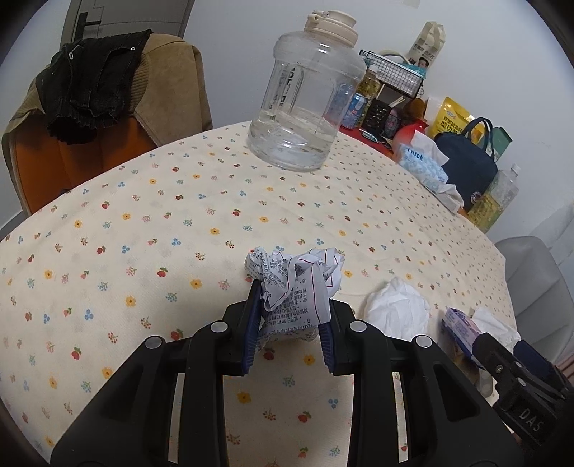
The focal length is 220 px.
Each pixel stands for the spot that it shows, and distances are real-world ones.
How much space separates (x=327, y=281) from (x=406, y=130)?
578mm

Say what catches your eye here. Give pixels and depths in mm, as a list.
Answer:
- flowered tablecloth [179, 223]: 165 mm
- crumpled printed paper [294, 280]: 98 mm

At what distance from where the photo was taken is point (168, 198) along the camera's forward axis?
18.0cm

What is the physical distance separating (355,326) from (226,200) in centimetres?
16.3

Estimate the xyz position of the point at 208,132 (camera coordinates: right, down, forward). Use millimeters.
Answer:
(-113, -142, 285)

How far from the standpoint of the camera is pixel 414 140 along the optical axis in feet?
1.434

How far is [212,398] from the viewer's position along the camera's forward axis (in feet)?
0.143

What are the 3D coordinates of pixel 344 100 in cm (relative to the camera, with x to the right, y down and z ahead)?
(7.4, -16.6, 24.0)

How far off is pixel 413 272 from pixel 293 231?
0.473ft

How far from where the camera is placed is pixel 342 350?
0.225 feet

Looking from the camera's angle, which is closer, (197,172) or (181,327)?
(181,327)

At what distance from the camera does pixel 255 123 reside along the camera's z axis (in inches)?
10.37

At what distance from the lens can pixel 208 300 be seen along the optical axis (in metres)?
0.131

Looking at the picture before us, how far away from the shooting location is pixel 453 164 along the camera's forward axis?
1.581 ft

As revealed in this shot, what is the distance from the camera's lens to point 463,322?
0.138 metres

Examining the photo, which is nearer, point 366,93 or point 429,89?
point 366,93

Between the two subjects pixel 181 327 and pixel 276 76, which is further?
pixel 276 76

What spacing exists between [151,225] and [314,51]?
239 mm
